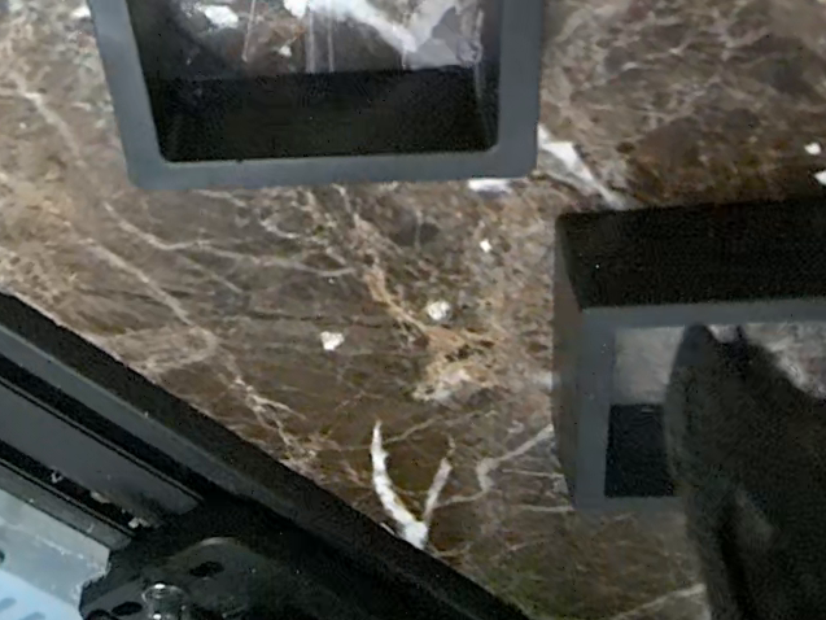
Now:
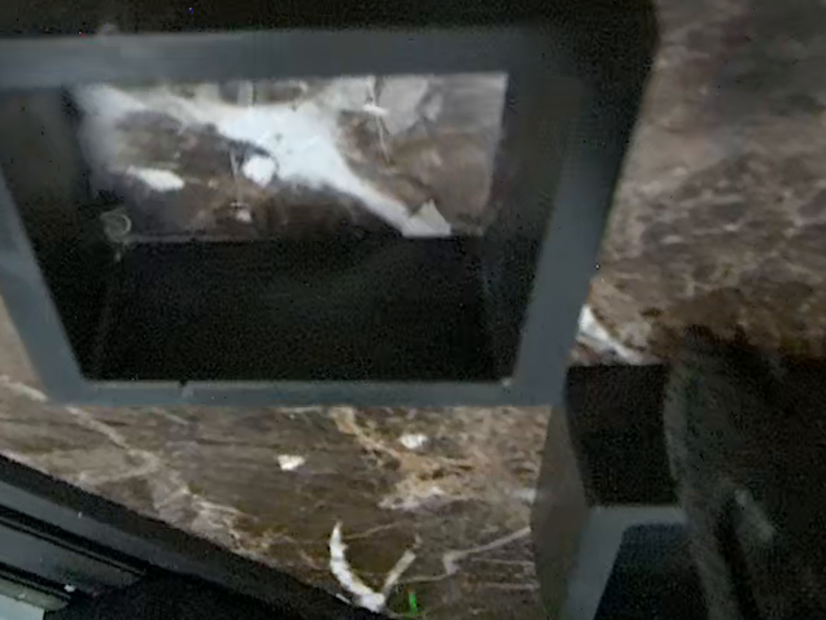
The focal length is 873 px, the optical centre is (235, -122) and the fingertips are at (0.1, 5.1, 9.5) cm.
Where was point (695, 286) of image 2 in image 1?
[657, 116]
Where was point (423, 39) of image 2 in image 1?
out of view
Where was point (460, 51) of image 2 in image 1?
out of view
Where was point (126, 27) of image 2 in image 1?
out of view
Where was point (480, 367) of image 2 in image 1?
[473, 142]
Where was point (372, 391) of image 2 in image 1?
[387, 164]
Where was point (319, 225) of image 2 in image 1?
[344, 57]
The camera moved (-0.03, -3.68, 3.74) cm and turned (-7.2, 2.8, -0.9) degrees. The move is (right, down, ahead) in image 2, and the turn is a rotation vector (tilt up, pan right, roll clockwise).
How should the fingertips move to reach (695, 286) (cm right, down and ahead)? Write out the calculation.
Match in image 1: (657, 116)
Lens distortion: small
Without the rotation = (657, 116) rotated by (7.2, -2.8, 0.9) degrees = (593, 4)
Shift in y = 4 - 286 = -282 px
Pixels from centre = 4 - (-122) = 126 px
Depth = (focal length × move down - pixels from centre × move ahead) / shift = (873 × (-3.68) - 126 × 3.74) / (-282) = (-3212.64 - 471.24) / (-282) = -3683.88 / (-282) = 13.1 cm
Right of the camera ≈ 7.0 cm
Down from the camera ≈ 5.7 cm
Offset = (right, down, depth) - fingertips = (7.0, 5.7, 13.1) - (0.1, 5.1, 9.5) = (6.9, 0.6, 3.6) cm
Between the fingers? no
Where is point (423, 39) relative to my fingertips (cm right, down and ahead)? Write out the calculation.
Match in image 1: out of view, so can't triangulate
Depth by eye ≈ 7.7 cm
Right of the camera = (x - centre x) × depth / focal length = (423 - 235) × 7.7 / 873 = 1.7 cm
Down from the camera = (y - centre y) × depth / focal length = (39 - (-122)) × 7.7 / 873 = 1.4 cm
Offset = (right, down, depth) - fingertips = (1.7, 1.4, 7.7) - (0.1, 5.1, 9.5) = (1.6, -3.7, -1.8) cm
Between the fingers? no
